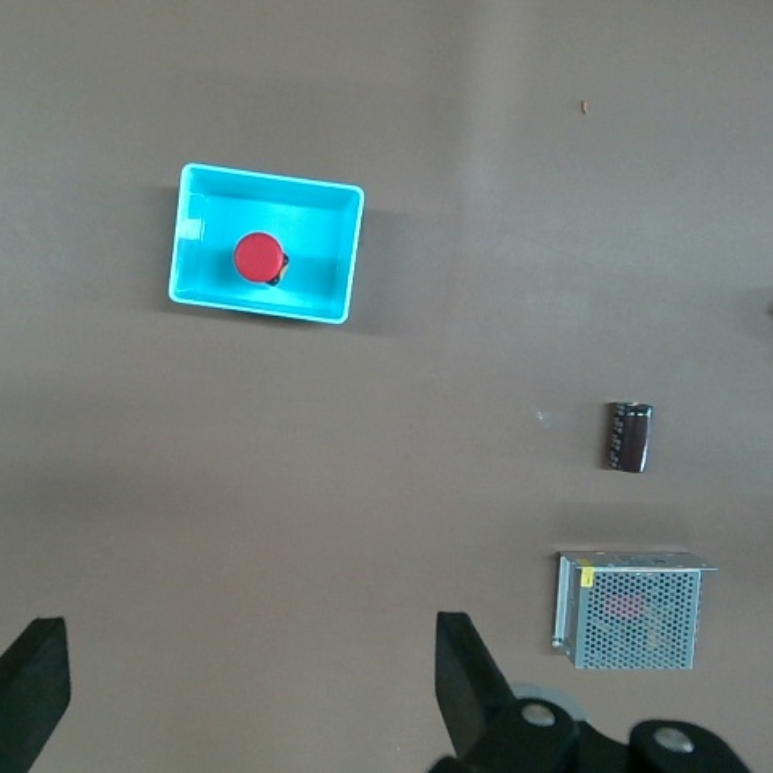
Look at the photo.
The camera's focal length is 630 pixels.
the red button near (260,261) depth (from camera) ... 19.1 inches
true width of the red button near (260,261) ... 1.6 inches
